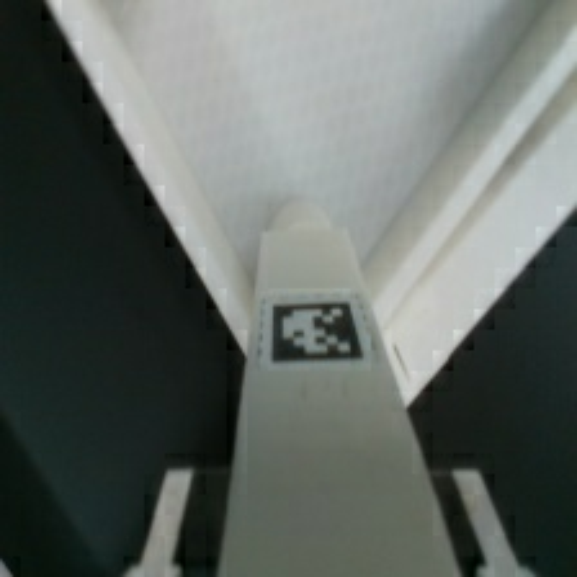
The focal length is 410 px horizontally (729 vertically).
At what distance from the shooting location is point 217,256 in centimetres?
15.4

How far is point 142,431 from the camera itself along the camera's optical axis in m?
0.190

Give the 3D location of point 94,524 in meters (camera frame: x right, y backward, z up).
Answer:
(-0.096, -0.197, -0.065)

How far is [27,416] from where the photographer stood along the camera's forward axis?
0.185 m

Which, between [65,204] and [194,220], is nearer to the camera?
[194,220]

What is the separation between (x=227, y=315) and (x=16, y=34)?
10.3cm

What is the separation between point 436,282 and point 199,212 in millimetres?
92

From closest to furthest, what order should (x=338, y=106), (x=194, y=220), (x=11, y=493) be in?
(x=194, y=220)
(x=338, y=106)
(x=11, y=493)

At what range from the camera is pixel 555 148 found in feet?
0.485

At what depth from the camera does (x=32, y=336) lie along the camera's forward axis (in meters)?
0.179

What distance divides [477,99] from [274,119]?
0.279 ft

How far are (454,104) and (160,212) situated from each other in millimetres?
126

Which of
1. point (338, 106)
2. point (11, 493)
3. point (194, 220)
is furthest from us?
point (11, 493)

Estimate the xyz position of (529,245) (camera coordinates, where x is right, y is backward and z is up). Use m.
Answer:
(0.089, -0.153, 0.008)

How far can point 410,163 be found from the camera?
0.570 ft

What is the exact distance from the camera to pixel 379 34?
0.538 feet

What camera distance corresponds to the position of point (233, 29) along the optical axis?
0.161m

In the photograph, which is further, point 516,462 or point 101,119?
point 516,462

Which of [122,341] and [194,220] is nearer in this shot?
[194,220]

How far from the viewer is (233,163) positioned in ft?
0.557

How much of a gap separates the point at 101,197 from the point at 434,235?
0.134 metres

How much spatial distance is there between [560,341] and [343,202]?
0.367 feet

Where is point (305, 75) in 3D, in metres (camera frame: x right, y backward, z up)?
(0.005, -0.165, 0.048)
